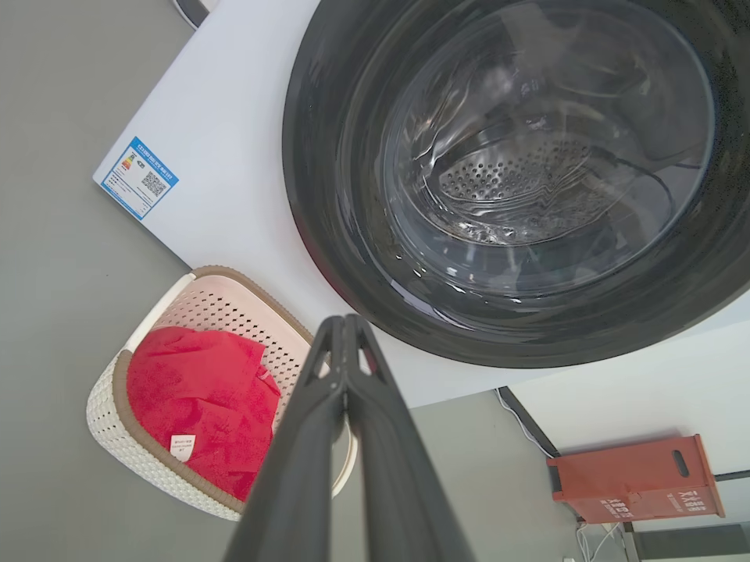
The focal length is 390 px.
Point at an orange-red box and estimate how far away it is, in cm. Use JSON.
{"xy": [637, 482], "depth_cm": 169.0}
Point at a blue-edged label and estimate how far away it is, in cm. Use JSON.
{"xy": [141, 180], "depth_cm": 53.9}
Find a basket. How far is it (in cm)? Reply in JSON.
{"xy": [213, 301], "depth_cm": 55.0}
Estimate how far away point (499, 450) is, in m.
1.460
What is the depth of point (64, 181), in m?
0.556
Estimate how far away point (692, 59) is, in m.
0.308
